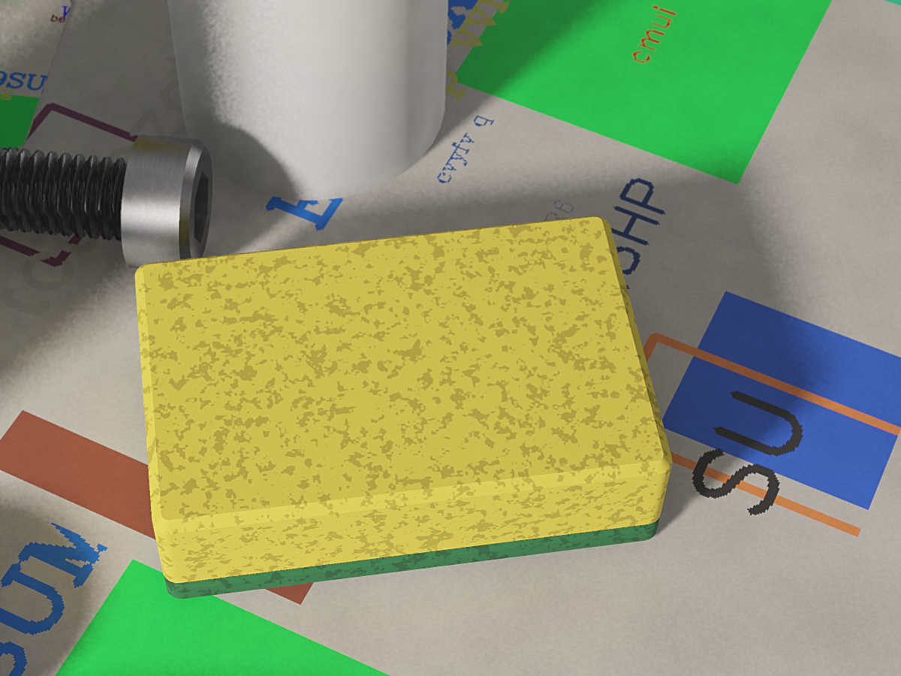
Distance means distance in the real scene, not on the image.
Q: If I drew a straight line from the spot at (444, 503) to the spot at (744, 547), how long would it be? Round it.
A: Somewhere around 7 cm.
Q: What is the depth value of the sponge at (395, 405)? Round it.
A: Estimated at 38 cm.
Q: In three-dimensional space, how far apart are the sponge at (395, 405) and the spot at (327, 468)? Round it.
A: Just about 2 cm.
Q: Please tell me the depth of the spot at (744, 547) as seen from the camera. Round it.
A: 39 cm from the camera.
